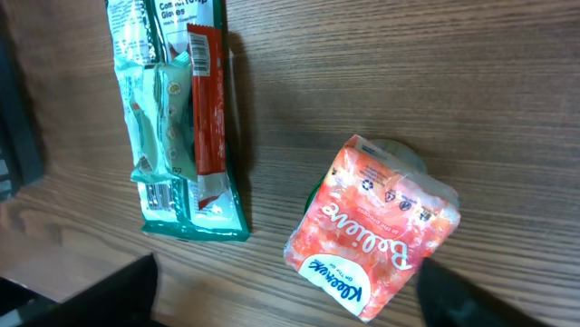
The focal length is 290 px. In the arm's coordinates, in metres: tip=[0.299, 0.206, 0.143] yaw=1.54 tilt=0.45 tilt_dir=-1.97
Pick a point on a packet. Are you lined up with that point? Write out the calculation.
Packet: pixel (381, 217)
Spot straight below the gripper: (327, 216)
Gap right in the image ≈ 0.024 m
Gap up in the image ≈ 0.005 m
Image right, in the arm's axes = (cos(yaw), sin(yaw)) = (cos(1.54), sin(1.54)) = (0.031, 1.000)
Image up, in the arm's axes = (-sin(yaw), cos(yaw)) = (-1.000, 0.031)
Move = gap right × image right + gap up × image up = 0.024 × (0.031, 1.000) + 0.005 × (-1.000, 0.031) = (-0.004, 0.024) m
New position = tip + move = (0.299, 0.206) + (-0.004, 0.024) = (0.295, 0.230) m
Distance to move = √((-0.004)² + 0.024²) = 0.024 m
Lined up (within 0.02 m)? 0.024 ≥ 0.02, so no
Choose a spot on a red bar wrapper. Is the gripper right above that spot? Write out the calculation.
Red bar wrapper: pixel (204, 35)
Spot straight below the gripper: (327, 216)
Gap right in the image ≈ -0.131 m
Gap up in the image ≈ 0.094 m
Image right, in the arm's axes = (cos(yaw), sin(yaw)) = (cos(1.54), sin(1.54)) = (0.031, 1.000)
Image up, in the arm's axes = (-sin(yaw), cos(yaw)) = (-1.000, 0.031)
Move = gap right × image right + gap up × image up = -0.131 × (0.031, 1.000) + 0.094 × (-1.000, 0.031) = (-0.098, -0.128) m
New position = tip + move = (0.299, 0.206) + (-0.098, -0.128) = (0.201, 0.078) m
Distance to move = √((-0.098)² + (-0.128)²) = 0.161 m
Lined up (within 0.02 m)? 0.161 ≥ 0.02, so no
